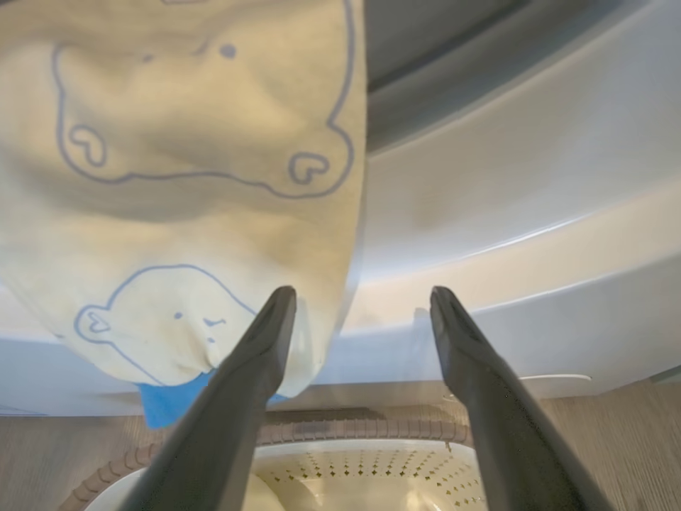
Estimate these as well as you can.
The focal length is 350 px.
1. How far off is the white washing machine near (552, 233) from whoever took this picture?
0.11 metres
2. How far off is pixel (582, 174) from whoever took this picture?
0.09 metres
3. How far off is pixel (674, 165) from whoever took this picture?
0.08 metres
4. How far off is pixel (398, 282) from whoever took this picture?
0.14 metres
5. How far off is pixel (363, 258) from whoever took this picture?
0.13 metres
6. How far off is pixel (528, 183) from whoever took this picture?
0.10 metres
